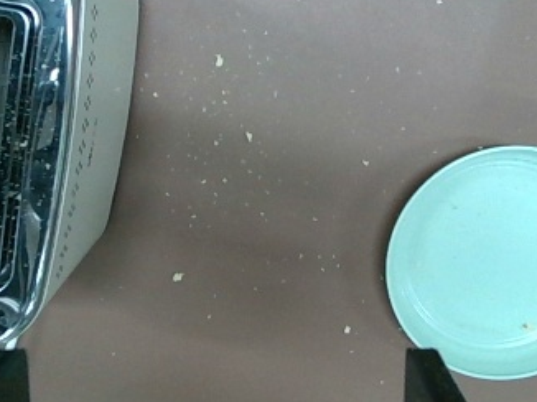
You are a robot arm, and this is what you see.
Prompt: If I rotate the picture 90 degrees clockwise, is the gripper above or below the toaster at (83, 106)?
Response: below

Prompt: Seen from the camera, to align the gripper with the toaster at (83, 106), should I move the toaster at (83, 106) left or right?
Response: right

